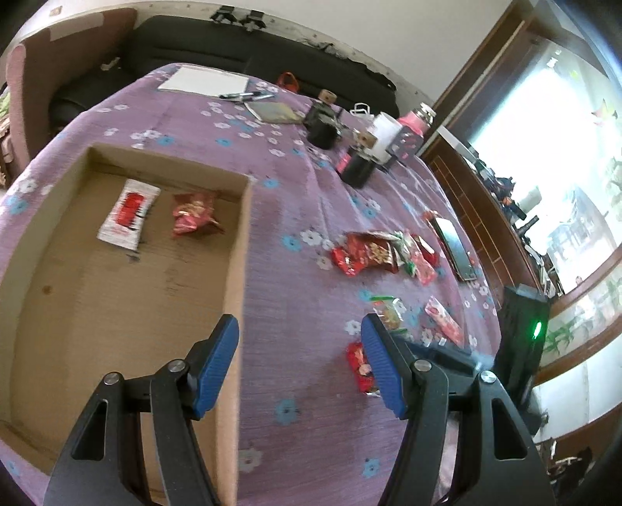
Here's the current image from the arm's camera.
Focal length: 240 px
Between the surface at (299, 272) and the surface at (343, 411), the object deeper in the scene is the surface at (299, 272).
From the lens, the surface at (459, 137) is about 1179 mm away.
The camera sees the surface at (430, 95) at a depth of 1388 mm.
The surface at (489, 260) is at a depth of 824 mm.
In terms of distance to the camera, between the surface at (288, 419) and the surface at (335, 53) the larger belongs to the surface at (335, 53).
The actual distance between the surface at (299, 272) and the surface at (430, 95) is close to 2024 mm.
